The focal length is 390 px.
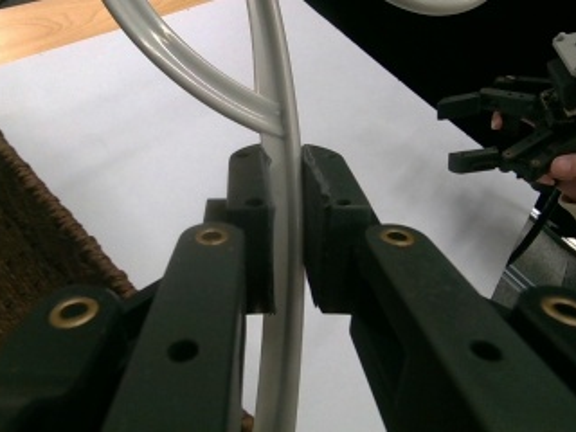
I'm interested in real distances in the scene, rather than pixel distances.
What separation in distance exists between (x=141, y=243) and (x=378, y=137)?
326 mm

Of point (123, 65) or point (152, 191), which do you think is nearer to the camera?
point (152, 191)

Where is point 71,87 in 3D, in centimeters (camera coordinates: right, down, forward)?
(-20.9, -12.4, 36.2)

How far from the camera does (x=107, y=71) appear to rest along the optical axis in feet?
1.274

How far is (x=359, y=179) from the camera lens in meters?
0.448

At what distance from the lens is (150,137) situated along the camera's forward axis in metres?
0.367

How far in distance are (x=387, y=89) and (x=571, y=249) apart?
1.581 meters

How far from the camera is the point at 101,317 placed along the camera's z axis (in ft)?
0.192

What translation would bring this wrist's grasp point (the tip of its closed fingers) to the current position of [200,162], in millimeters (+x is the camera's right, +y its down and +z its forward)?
(-82, -47, 268)

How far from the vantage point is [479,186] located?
528 millimetres

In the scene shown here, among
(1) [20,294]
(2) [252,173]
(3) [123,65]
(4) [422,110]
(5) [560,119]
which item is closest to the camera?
(2) [252,173]

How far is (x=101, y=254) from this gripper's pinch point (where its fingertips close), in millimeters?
116

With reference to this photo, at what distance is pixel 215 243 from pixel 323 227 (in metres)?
0.024

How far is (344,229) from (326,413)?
261 millimetres

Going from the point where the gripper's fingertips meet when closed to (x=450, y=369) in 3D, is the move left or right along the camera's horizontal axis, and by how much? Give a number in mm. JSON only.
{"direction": "right", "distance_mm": 23}

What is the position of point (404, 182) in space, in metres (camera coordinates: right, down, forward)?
(0.137, -0.040, 0.474)

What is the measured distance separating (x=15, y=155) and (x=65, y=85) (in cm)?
21.1

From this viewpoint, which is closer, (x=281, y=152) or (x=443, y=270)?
(x=443, y=270)

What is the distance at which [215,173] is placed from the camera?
0.375 m

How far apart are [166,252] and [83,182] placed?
93 mm

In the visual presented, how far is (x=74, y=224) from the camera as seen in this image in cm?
18.3

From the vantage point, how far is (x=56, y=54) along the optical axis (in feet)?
1.227

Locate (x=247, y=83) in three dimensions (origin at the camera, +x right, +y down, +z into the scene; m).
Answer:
(-0.048, -0.156, 0.458)

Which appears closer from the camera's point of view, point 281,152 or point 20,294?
point 281,152

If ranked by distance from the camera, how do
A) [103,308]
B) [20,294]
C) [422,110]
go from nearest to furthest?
[103,308], [20,294], [422,110]

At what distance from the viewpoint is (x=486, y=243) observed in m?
0.470

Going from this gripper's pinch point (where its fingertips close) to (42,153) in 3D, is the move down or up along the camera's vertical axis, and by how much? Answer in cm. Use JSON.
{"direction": "up", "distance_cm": 4.8}
